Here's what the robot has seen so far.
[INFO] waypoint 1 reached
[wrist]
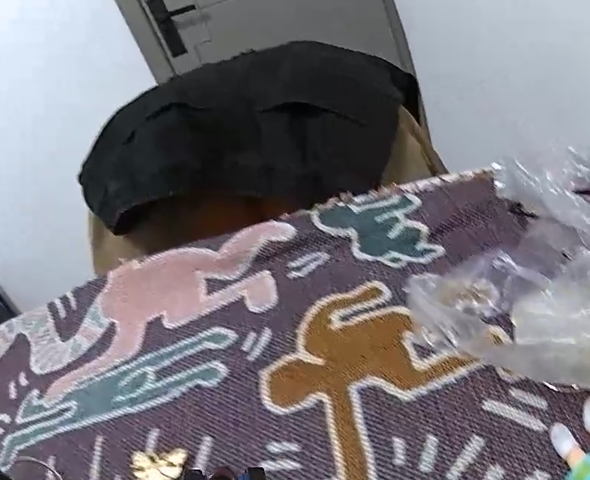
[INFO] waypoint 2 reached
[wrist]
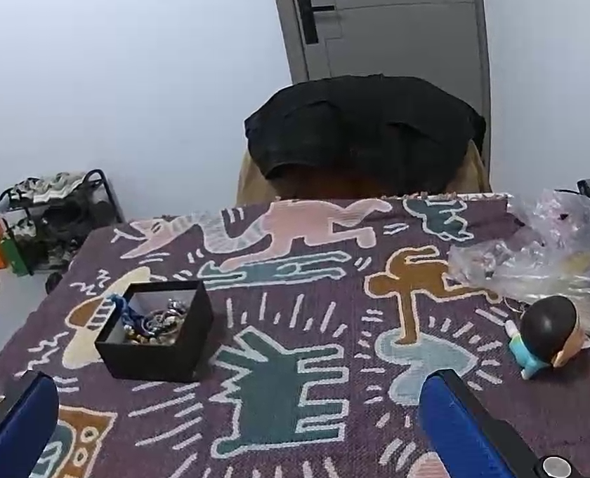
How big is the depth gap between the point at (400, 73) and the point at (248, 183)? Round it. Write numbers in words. Thirty-three inches.
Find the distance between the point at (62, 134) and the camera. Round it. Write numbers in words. Seventy-seven inches.
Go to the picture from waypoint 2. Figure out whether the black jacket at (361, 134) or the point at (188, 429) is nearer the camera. The point at (188, 429).
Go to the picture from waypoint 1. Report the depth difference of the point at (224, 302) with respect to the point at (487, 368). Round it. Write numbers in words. Six inches.
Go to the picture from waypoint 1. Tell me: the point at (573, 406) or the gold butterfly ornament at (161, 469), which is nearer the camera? The point at (573, 406).
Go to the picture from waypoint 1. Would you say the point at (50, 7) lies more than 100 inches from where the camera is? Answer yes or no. No.
